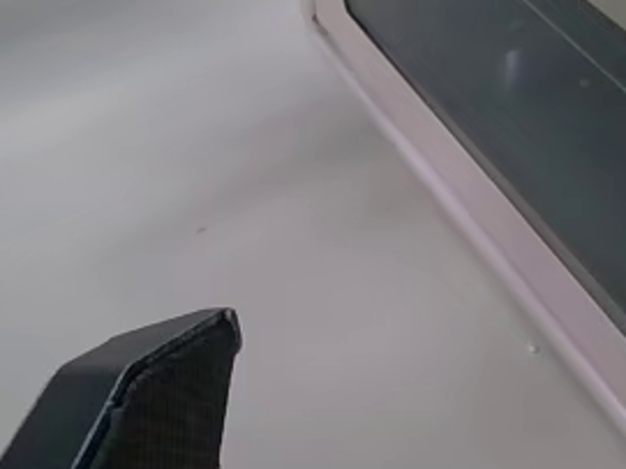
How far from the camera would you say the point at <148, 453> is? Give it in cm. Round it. 8
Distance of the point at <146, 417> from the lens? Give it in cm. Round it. 8
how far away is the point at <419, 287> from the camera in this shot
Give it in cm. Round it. 27
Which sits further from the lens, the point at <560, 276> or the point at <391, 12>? point at <391, 12>
